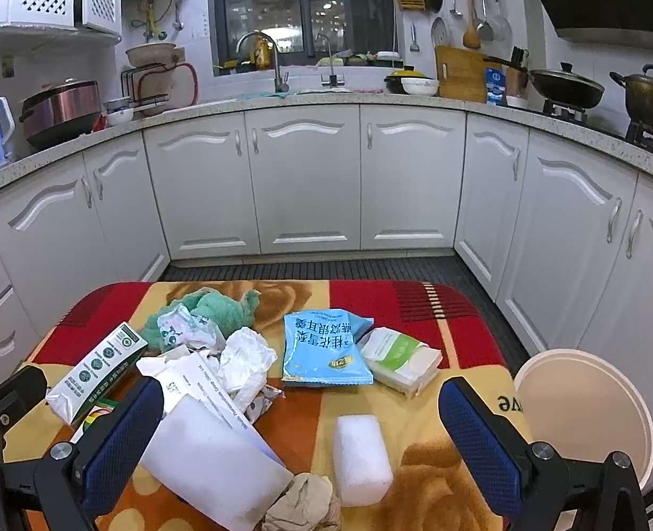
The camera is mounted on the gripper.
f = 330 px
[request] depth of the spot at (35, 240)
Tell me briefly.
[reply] 0.576 m or so.
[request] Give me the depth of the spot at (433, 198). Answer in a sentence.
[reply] The camera is 1.401 m from the spot at (433, 198).
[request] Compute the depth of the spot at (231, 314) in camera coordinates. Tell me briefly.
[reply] Estimated at 0.324 m.
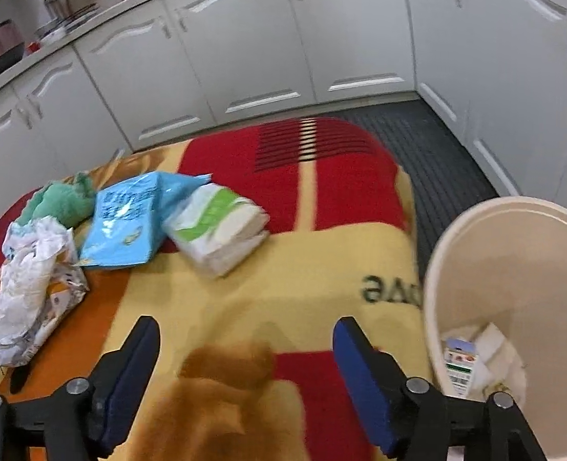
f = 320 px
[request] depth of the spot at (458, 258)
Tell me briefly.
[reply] 0.282 m or so.
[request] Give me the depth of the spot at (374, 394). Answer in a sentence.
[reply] The camera is 0.078 m from the spot at (374, 394).
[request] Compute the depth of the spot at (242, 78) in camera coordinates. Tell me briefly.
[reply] Estimated at 1.204 m.
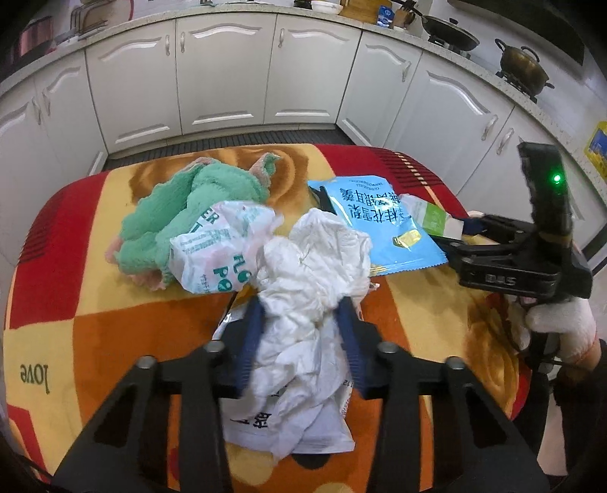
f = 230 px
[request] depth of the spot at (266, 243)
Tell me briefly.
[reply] 0.121 m or so.
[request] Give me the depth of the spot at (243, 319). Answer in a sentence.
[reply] The camera is 0.096 m from the spot at (243, 319).
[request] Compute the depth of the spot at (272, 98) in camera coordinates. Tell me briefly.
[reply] Estimated at 1.063 m.
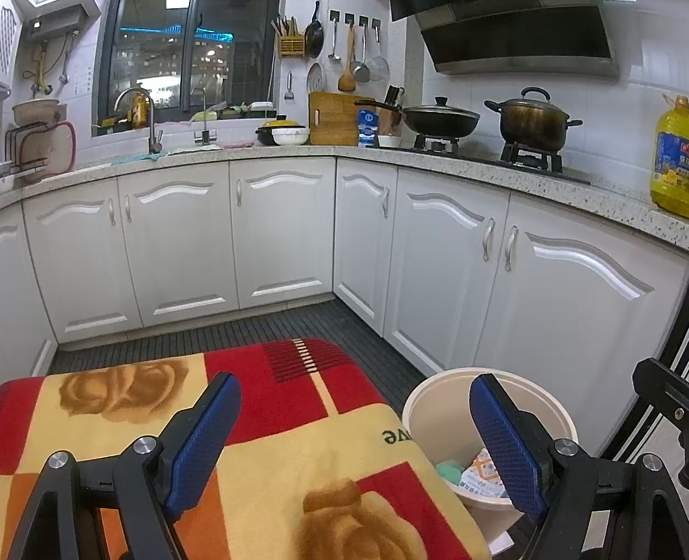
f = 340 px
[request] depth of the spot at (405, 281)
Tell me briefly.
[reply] 1.114 m or so.
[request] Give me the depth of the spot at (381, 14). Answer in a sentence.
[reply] The camera is 1.465 m from the spot at (381, 14).
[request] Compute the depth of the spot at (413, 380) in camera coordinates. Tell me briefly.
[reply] Estimated at 1.142 m.
